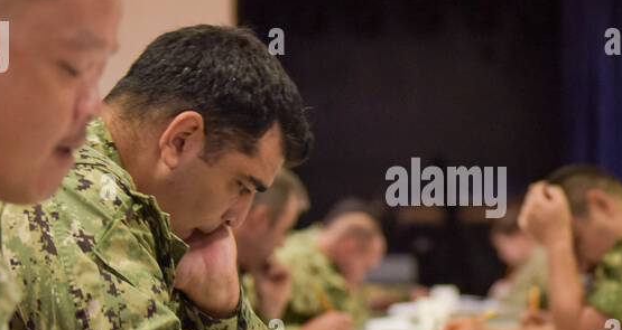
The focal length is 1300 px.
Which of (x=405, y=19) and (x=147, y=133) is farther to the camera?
(x=405, y=19)

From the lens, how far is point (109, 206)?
1.95 m

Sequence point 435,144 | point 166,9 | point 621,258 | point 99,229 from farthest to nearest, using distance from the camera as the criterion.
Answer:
point 435,144 → point 166,9 → point 621,258 → point 99,229

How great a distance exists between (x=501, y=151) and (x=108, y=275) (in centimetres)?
770

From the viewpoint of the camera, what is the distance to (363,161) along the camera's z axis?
9450 mm

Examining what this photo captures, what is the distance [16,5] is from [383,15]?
830 cm

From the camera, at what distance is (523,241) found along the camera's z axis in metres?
7.86

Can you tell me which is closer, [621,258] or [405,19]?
[621,258]

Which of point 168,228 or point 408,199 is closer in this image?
point 168,228

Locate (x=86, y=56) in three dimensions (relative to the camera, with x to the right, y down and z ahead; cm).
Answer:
(-23, -11, 136)

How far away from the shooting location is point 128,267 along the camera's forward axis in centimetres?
189

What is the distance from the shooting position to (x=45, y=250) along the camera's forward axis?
6.05ft

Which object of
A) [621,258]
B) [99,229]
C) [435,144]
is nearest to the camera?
[99,229]

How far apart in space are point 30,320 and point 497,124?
25.5ft

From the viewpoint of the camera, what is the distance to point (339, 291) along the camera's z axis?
5667 millimetres

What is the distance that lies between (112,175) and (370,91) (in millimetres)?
7481

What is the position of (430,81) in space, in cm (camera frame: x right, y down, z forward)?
(87, -61, 941)

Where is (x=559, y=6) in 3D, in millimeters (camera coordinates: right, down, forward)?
(1800, -1156, 9384)

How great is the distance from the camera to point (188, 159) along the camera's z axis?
2.14m

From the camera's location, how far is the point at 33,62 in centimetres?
133

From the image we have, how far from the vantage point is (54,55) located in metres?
1.34

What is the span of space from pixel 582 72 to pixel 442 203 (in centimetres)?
142

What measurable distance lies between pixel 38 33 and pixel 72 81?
0.06m
